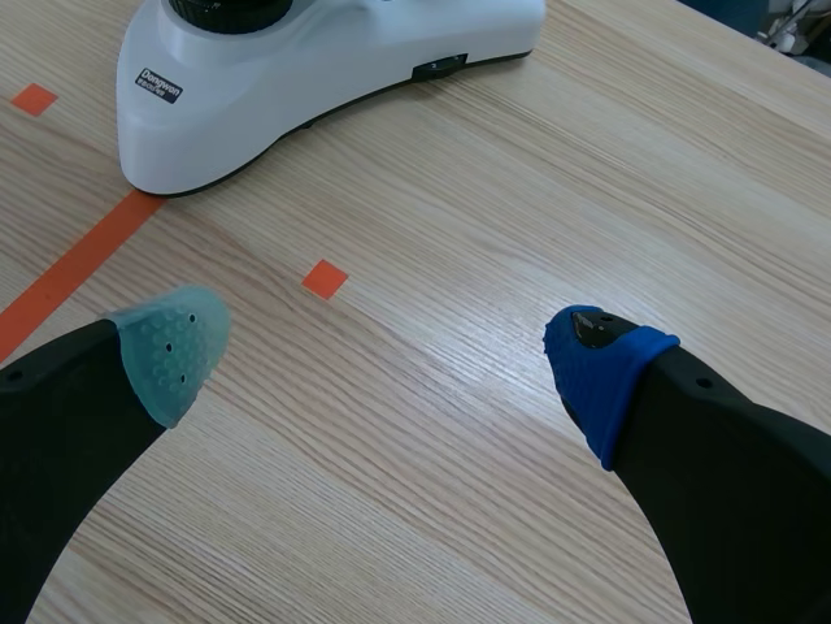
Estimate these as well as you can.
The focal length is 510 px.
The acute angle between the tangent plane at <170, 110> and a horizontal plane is 21 degrees.
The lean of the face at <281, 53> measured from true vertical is 38 degrees.
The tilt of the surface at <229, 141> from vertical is 8 degrees.
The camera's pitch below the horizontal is 67 degrees.
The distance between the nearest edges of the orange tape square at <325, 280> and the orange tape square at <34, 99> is 19.6 centimetres.
